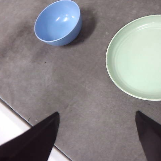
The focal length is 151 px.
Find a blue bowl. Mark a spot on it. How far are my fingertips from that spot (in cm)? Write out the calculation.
Where the fingertips would meet: pixel (98, 116), depth ≈ 12.3 cm
Blue bowl: pixel (58, 22), depth ≈ 44.9 cm
Ahead = object depth − fingertip depth = 44.9 − 12.3 = 32.6 cm
Right of the fingertips ≈ -11.6 cm
Down from the fingertips ≈ -20.0 cm
Straight-line distance = √(ahead² + right² + down²) = √(32.6² + (-11.6)² + (-20.0)²) = 40.0 cm
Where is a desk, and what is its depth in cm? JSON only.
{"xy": [81, 97], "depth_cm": 35.7}
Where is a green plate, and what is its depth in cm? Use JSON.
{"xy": [154, 57], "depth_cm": 33.8}
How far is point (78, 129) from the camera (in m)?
0.333
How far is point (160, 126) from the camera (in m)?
0.095
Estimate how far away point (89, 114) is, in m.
0.337
